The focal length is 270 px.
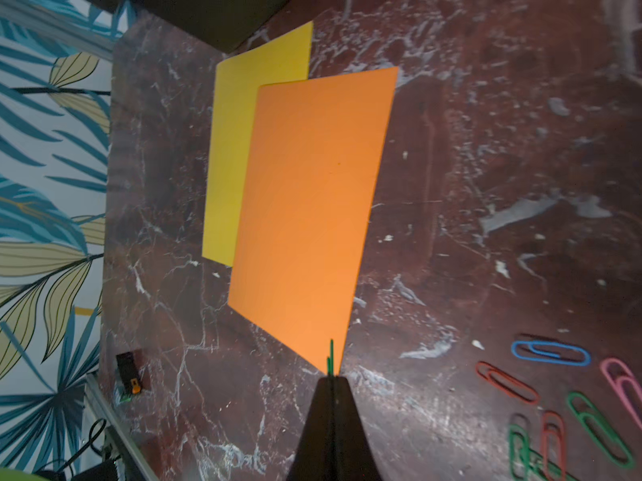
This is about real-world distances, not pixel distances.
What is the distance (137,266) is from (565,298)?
56.1 centimetres

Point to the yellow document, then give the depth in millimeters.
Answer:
[234,157], 291 millimeters

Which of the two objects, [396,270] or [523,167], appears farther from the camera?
[396,270]

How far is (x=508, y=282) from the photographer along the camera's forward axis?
135mm

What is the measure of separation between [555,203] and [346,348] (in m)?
0.149

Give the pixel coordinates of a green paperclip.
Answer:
(331, 357)

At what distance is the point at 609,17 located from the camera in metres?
0.112

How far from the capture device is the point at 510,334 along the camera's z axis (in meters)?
0.135

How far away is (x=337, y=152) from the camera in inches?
8.10

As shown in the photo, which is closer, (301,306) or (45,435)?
(301,306)

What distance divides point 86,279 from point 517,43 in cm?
87.1

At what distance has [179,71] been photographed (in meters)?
0.386

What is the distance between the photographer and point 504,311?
0.136 m

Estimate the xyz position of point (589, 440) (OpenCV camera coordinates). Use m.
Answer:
(0.118, 0.082, 0.116)

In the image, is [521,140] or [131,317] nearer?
[521,140]

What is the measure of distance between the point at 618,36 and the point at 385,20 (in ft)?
0.411

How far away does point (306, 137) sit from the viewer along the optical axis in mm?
226

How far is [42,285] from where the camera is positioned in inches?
24.21

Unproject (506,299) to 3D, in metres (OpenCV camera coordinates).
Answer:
(0.096, 0.028, 0.136)
